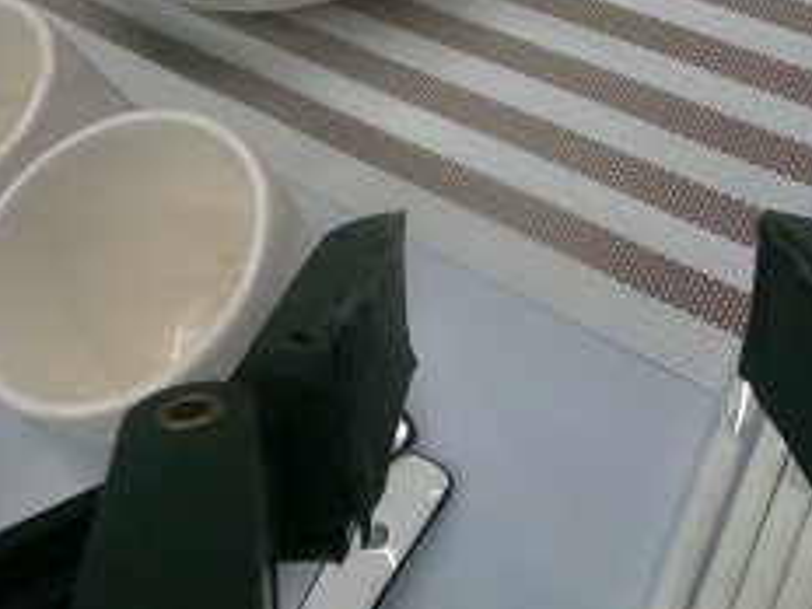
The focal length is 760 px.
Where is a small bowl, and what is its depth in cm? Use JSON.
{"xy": [141, 243], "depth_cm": 17.4}
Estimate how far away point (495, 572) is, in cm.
16.9
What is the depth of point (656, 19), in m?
0.23
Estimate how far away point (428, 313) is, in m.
0.20
